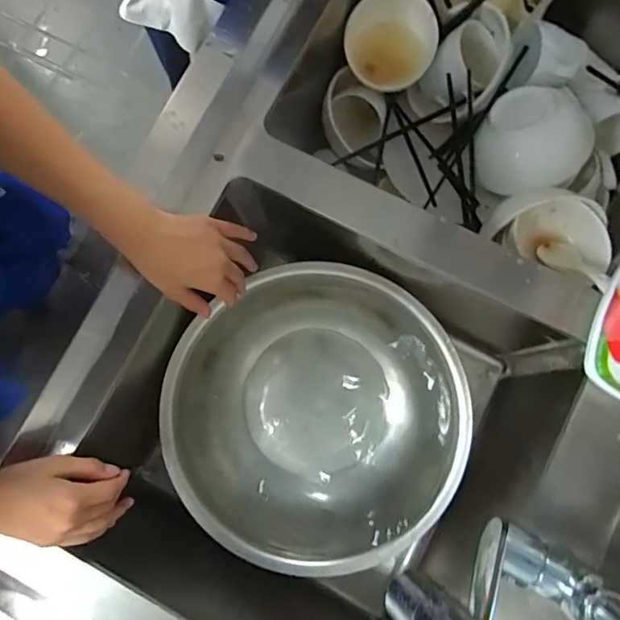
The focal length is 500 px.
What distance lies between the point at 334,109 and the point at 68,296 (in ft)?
1.394

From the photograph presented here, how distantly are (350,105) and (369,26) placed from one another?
3.84 inches

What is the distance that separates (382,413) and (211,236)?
1.118ft

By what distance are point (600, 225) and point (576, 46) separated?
238mm

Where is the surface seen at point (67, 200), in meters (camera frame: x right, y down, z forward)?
(-0.191, -0.086, 0.391)

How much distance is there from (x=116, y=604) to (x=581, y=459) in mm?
461

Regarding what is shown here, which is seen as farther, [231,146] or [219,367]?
[219,367]

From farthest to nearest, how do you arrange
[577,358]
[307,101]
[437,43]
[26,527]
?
1. [307,101]
2. [437,43]
3. [577,358]
4. [26,527]

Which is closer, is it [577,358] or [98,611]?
[98,611]

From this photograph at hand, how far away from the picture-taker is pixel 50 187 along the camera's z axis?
1.248ft

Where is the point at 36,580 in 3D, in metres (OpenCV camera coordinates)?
(-0.258, 0.255, 0.467)

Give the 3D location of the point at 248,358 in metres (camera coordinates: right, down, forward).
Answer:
(-0.081, 0.064, 0.656)

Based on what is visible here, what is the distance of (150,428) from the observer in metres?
0.564

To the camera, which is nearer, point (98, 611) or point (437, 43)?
point (98, 611)

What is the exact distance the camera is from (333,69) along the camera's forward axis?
68.2cm

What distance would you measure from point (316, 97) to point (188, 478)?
53.9 centimetres

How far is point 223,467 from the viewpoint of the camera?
643 millimetres

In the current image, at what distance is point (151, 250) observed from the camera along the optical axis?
42.6cm

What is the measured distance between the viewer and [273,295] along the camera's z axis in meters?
0.659

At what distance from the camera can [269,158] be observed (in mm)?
513

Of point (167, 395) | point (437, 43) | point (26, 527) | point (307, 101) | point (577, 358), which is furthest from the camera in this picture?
point (307, 101)

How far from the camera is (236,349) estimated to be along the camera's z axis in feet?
2.149

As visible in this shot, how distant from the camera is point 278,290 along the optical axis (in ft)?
2.159
